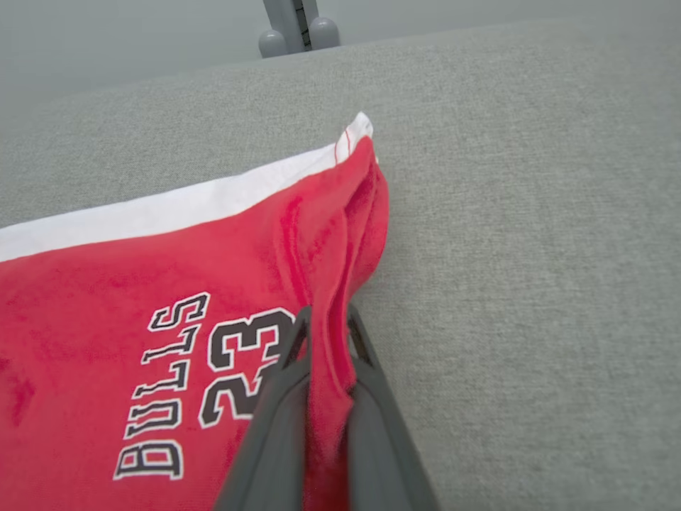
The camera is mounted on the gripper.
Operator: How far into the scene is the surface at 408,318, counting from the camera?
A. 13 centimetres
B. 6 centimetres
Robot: A
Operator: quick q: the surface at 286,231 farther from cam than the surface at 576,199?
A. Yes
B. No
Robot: B
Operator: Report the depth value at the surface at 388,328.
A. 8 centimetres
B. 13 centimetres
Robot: B
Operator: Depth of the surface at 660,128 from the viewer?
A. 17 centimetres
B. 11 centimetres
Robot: A
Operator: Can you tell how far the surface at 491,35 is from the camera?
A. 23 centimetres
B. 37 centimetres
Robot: A
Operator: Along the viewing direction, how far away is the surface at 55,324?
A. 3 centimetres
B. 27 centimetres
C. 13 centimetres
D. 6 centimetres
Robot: C
